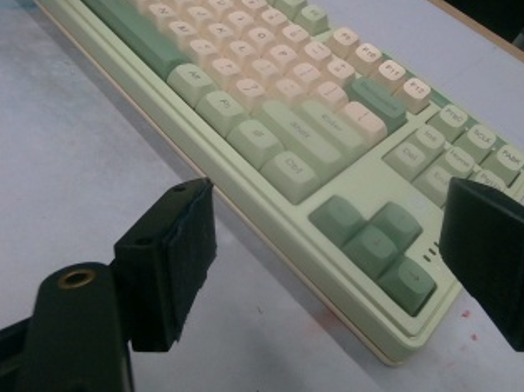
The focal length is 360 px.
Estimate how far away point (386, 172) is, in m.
0.181
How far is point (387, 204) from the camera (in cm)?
16.5
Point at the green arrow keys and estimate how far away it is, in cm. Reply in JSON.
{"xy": [376, 242], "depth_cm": 14.6}
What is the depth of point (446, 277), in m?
0.153
